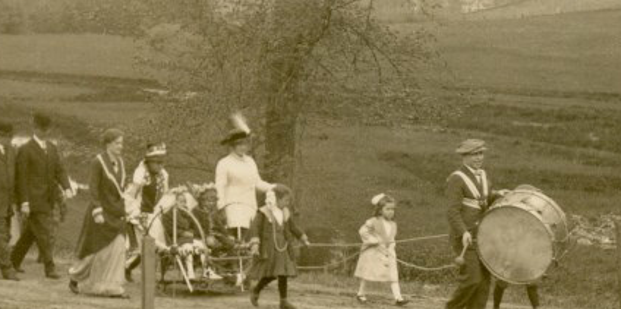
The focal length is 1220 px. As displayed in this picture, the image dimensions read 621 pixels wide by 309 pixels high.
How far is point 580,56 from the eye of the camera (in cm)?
4229

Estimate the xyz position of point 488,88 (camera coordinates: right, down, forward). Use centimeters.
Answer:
(576, -214, 4011)

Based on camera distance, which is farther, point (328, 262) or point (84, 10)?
point (84, 10)

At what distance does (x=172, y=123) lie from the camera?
81.4 ft

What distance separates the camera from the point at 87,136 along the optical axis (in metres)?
32.1

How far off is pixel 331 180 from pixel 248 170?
14311 mm

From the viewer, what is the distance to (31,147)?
16313 millimetres

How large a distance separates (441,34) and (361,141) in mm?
14379

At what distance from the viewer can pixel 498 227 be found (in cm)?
1174

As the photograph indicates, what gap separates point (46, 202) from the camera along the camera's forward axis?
53.6 ft

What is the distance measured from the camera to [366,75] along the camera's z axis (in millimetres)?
24930

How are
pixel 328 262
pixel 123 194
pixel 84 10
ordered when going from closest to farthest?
pixel 123 194 < pixel 328 262 < pixel 84 10

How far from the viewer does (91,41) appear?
123ft

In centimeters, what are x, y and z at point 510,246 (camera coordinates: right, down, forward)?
(189, 88, 1174)

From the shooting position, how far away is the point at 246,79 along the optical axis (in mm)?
24065

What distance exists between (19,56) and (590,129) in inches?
653

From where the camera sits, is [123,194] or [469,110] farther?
[469,110]

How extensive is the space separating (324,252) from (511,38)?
85.4 feet

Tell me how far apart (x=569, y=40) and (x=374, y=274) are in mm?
30870

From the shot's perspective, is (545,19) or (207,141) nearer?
(207,141)

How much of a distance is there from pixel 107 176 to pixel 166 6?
10337 millimetres

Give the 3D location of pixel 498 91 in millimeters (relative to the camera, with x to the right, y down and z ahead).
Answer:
(6060, -2037, 39944)

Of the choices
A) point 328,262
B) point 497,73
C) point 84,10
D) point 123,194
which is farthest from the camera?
point 497,73
